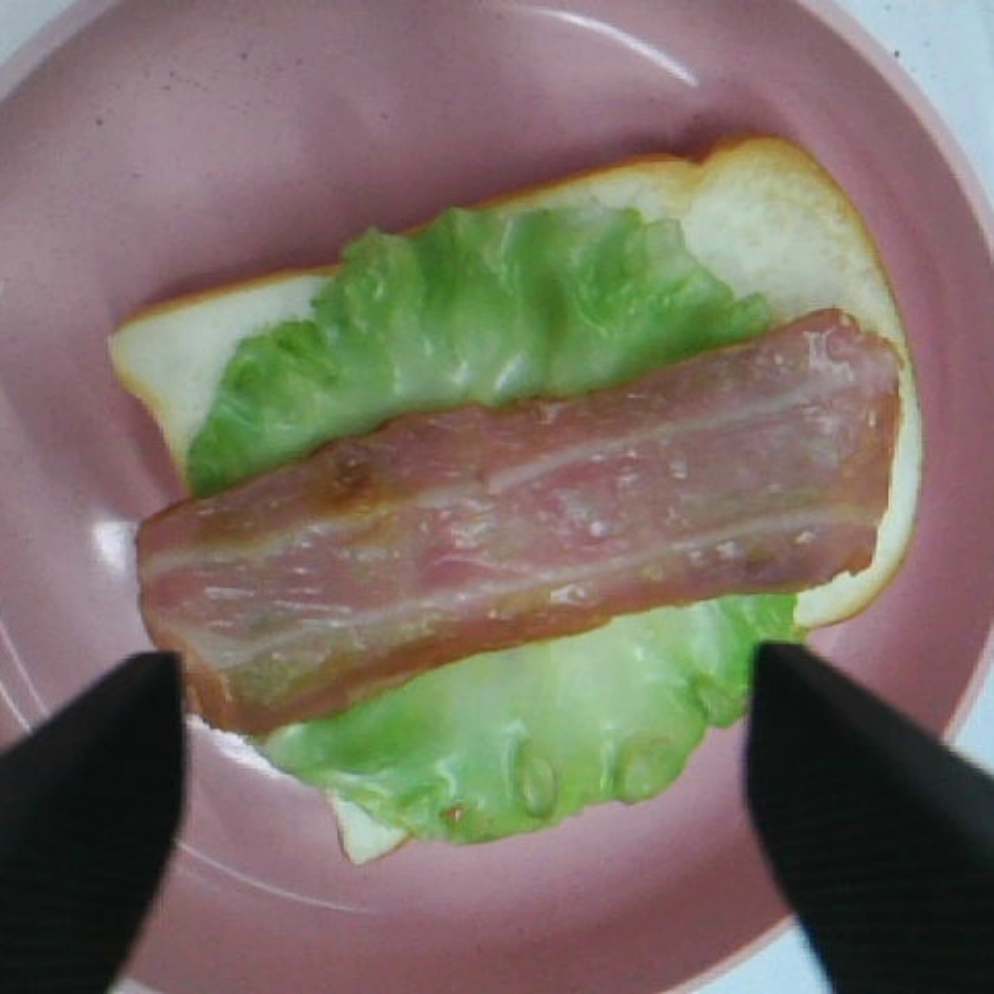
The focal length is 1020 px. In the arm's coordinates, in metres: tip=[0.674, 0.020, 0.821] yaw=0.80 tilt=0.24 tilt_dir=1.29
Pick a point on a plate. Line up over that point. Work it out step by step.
Plate: at (162, 150)
Spot straight below the gripper: (392, 563)
Error right in the picture ≈ -0.035 m
Error up in the picture ≈ 0.066 m
Picture right, in the arm's axes = (cos(yaw), sin(yaw)) = (cos(0.80), sin(0.80)) = (0.697, 0.717)
Picture up, in the arm's axes = (-sin(yaw), cos(yaw)) = (-0.717, 0.697)
Move = error right * picture right + error up * picture up = -0.035 * (0.697, 0.717) + 0.066 * (-0.717, 0.697) = (-0.072, 0.021) m
Goal = tip + move = (0.674, 0.020) + (-0.072, 0.021) = (0.602, 0.041) m
Length of the move = sqrt((-0.072)^2 + 0.021^2) = 0.075 m
Lined up before moving (within 0.02 m)? 0.075 >= 0.02, so no
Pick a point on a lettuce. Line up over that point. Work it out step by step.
Lettuce: at (489, 309)
Spot straight below the gripper: (392, 563)
Error right in the picture ≈ 0.017 m
Error up in the picture ≈ 0.041 m
Picture right, in the arm's axes = (cos(yaw), sin(yaw)) = (cos(0.80), sin(0.80)) = (0.697, 0.717)
Picture up, in the arm's axes = (-sin(yaw), cos(yaw)) = (-0.717, 0.697)
Move = error right * picture right + error up * picture up = 0.017 * (0.697, 0.717) + 0.041 * (-0.717, 0.697) = (-0.018, 0.041) m
Goal = tip + move = (0.674, 0.020) + (-0.018, 0.041) = (0.656, 0.061) m
Length of the move = sqrt((-0.018)^2 + 0.041^2) = 0.045 m
Lined up before moving (within 0.02 m)? 0.045 >= 0.02, so no
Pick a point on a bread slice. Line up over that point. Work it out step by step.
Bread slice: at (769, 222)
Spot straight below the gripper: (392, 563)
Error right in the picture ≈ 0.069 m
Error up in the picture ≈ 0.056 m
Picture right, in the arm's axes = (cos(yaw), sin(yaw)) = (cos(0.80), sin(0.80)) = (0.697, 0.717)
Picture up, in the arm's axes = (-sin(yaw), cos(yaw)) = (-0.717, 0.697)
Move = error right * picture right + error up * picture up = 0.069 * (0.697, 0.717) + 0.056 * (-0.717, 0.697) = (0.008, 0.089) m
Goal = tip + move = (0.674, 0.020) + (0.008, 0.089) = (0.682, 0.109) m
Length of the move = sqrt(0.008^2 + 0.089^2) = 0.089 m
Lined up before moving (within 0.02 m)? 0.089 >= 0.02, so no
